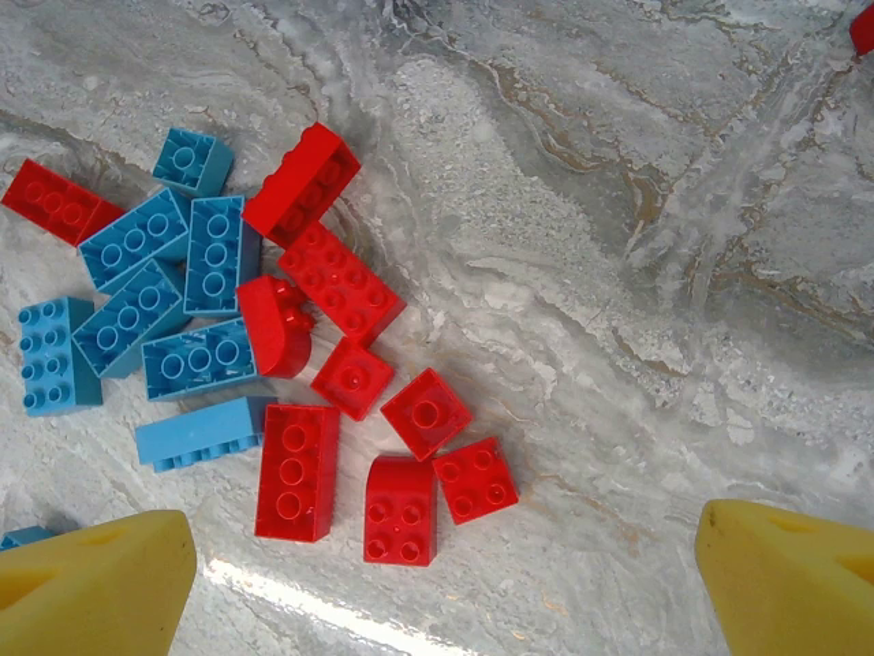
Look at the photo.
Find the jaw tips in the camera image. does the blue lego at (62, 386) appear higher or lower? higher
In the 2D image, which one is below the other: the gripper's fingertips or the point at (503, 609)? the point at (503, 609)
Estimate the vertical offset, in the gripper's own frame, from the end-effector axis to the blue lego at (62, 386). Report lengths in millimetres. down 81 millimetres
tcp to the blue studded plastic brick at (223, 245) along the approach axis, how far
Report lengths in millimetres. 204 millimetres
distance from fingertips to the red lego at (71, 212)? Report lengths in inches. 12.7 inches
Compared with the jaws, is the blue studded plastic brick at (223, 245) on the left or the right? left
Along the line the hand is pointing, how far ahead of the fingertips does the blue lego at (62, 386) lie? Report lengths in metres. 0.181 metres
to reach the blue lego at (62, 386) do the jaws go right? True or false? false
